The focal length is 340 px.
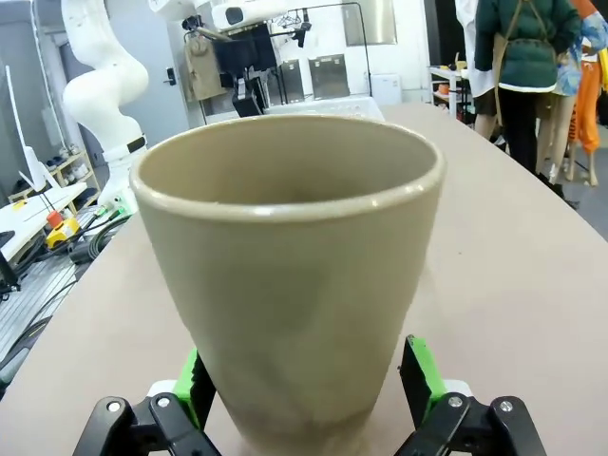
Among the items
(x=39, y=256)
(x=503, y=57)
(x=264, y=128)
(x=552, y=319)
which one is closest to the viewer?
(x=264, y=128)

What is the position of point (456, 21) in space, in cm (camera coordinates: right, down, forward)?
(175.9, -257.9, 317.9)

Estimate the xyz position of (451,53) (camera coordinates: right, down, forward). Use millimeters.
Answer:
(1721, -2224, 3400)

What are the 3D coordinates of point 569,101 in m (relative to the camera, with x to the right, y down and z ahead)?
(1.480, -0.792, 1.413)

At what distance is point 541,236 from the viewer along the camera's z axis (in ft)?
0.955

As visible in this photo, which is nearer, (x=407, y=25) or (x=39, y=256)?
(x=39, y=256)

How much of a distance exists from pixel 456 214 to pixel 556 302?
0.154 metres

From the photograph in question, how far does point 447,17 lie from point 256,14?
4.046 metres

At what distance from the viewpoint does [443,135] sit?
1.878ft

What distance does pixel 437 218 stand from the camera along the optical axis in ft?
1.133

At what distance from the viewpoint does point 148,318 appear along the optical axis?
283 mm

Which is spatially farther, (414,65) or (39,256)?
(414,65)

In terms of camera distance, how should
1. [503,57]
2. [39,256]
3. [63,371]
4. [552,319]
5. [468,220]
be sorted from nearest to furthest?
[552,319]
[63,371]
[468,220]
[39,256]
[503,57]

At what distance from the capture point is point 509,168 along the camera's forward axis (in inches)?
16.62

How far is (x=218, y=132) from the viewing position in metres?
0.110

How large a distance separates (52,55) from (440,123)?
423.7cm

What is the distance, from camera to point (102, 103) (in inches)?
24.40

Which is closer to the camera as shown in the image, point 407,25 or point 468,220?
point 468,220

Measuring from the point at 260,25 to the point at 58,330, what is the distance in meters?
0.424

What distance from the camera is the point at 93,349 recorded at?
0.256 m

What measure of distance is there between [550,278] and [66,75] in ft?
16.617

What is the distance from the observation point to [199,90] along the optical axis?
3.358 m

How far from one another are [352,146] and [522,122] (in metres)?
1.809
